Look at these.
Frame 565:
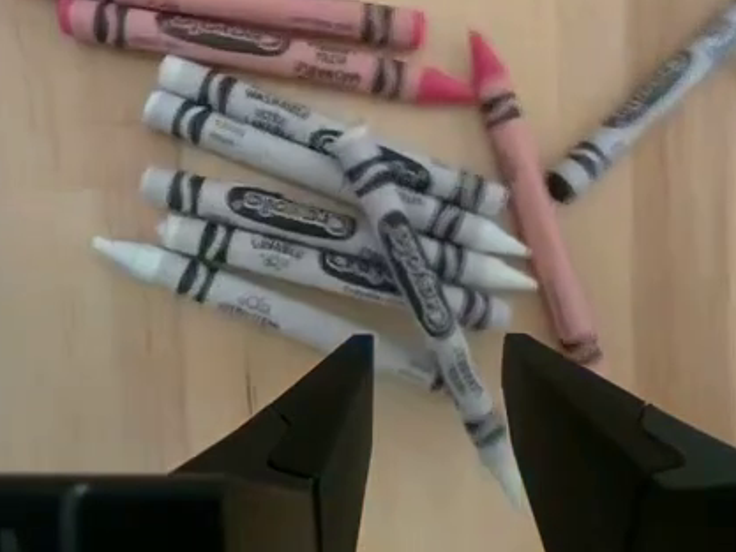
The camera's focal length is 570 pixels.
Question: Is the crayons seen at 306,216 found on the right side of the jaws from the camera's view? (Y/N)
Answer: N

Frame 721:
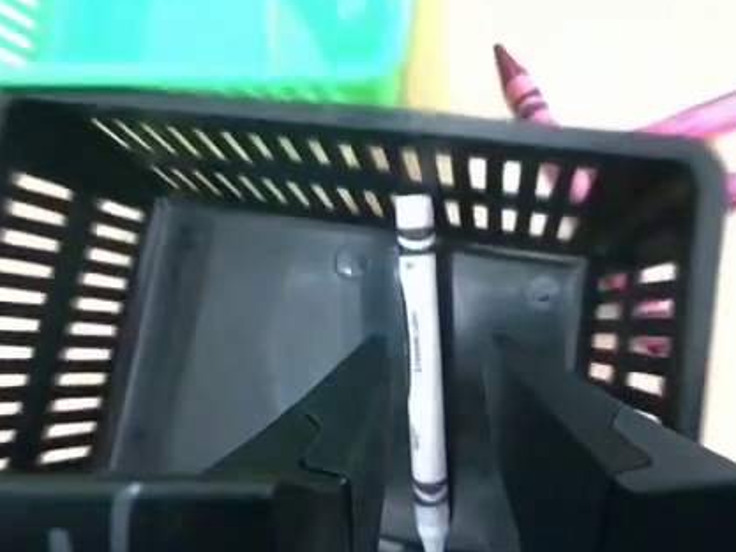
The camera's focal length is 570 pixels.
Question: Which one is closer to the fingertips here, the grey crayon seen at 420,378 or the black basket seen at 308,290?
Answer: Go with the grey crayon.

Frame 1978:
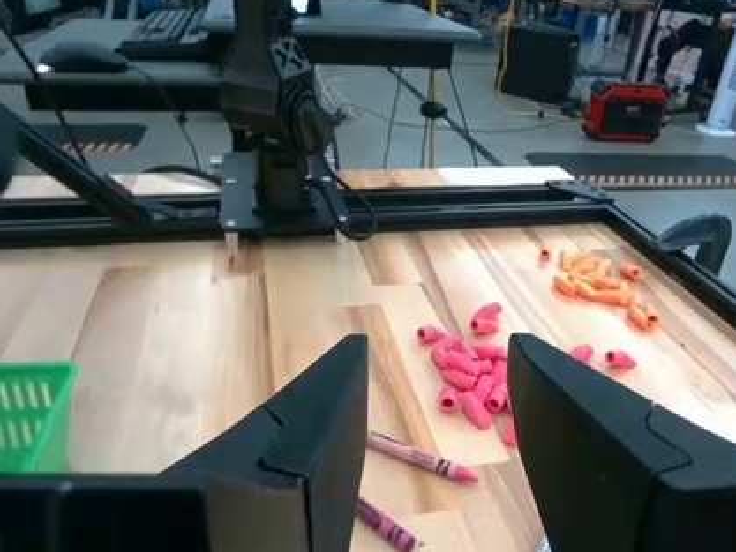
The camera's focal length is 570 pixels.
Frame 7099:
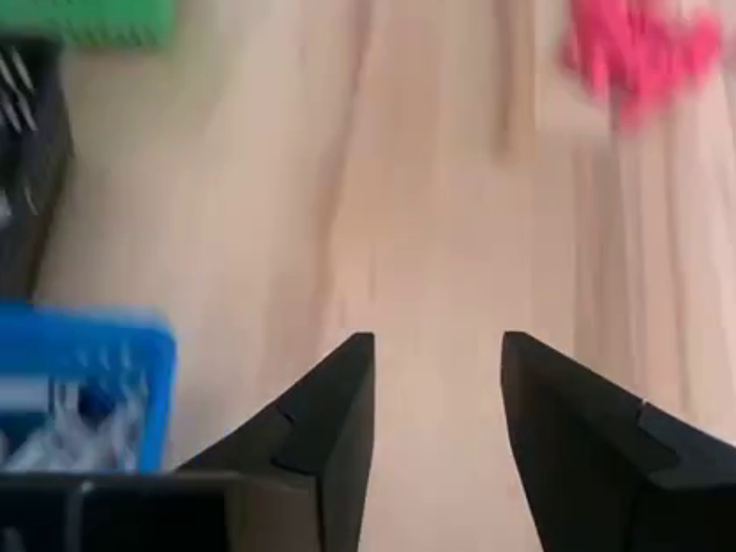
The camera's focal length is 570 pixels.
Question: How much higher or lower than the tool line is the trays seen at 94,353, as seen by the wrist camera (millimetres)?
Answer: That's 39 millimetres down, gripper frame.

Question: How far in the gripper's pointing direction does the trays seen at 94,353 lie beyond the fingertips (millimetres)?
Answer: The trays seen at 94,353 are 64 millimetres ahead.

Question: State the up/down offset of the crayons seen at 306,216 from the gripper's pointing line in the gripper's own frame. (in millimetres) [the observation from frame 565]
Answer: Nudge it 18 millimetres up.

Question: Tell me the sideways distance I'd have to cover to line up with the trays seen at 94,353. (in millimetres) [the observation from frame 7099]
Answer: About 107 millimetres left.

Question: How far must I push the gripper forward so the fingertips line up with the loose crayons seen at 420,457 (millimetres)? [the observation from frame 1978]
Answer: Roughly 174 millimetres.

